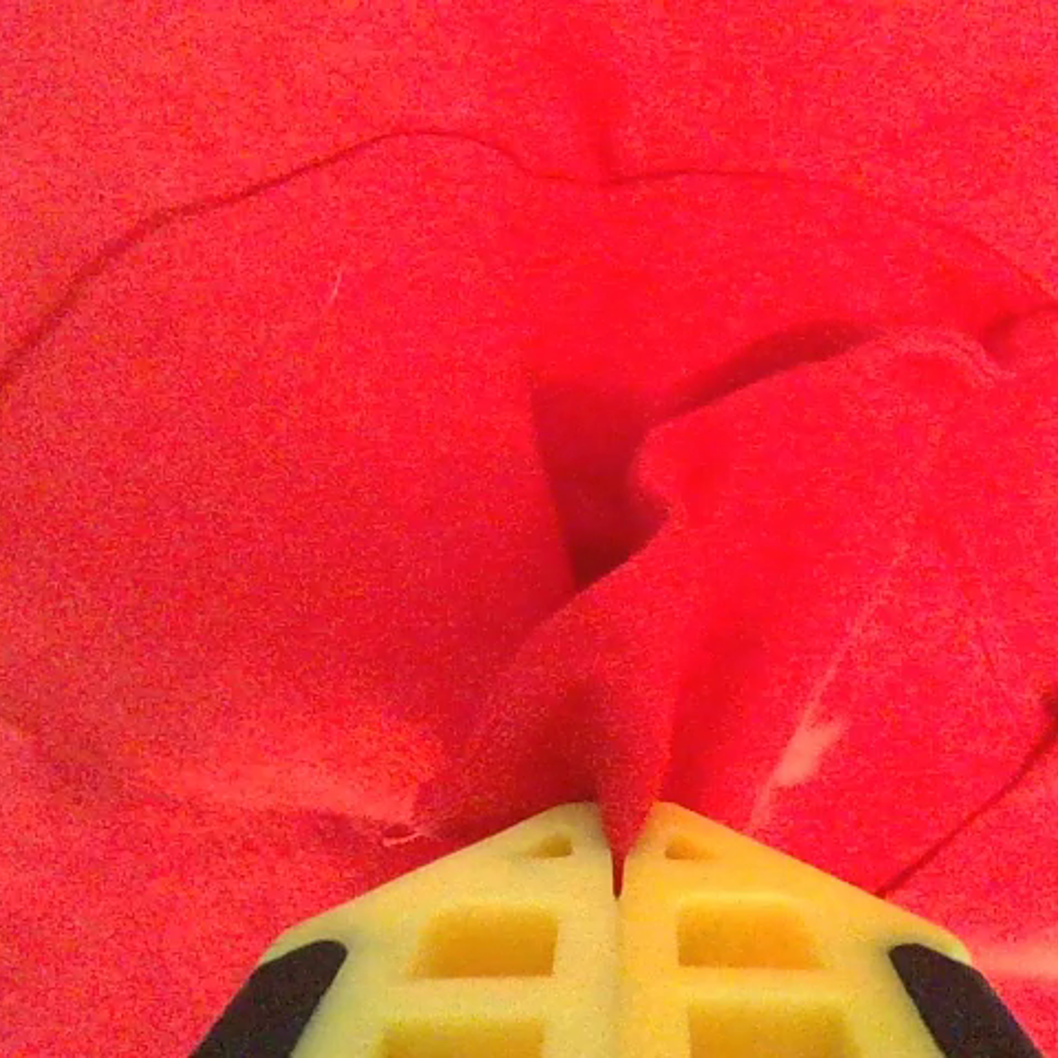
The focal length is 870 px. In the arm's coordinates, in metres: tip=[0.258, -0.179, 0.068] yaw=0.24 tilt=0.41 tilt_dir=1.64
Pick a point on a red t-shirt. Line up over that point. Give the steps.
Red t-shirt: pixel (726, 549)
Going straight down, the gripper lands at: (593, 732)
Gap right in the image ~ 0.021 m
Gap up in the image ~ 0.030 m
Image right, in the arm's axes = (cos(yaw), sin(yaw)) = (cos(0.24), sin(0.24)) = (0.971, 0.238)
Image up, in the arm's axes = (-sin(yaw), cos(yaw)) = (-0.238, 0.971)
Move = gap right * image right + gap up * image up = 0.021 * (0.971, 0.238) + 0.030 * (-0.238, 0.971) = (0.013, 0.034) m
Goal = tip + move = (0.258, -0.179) + (0.013, 0.034) = (0.271, -0.145) m
Distance to move = sqrt(0.013**2 + 0.034**2) = 0.036 m
Lined up already (within 0.02 m)? 0.036 >= 0.02, so no
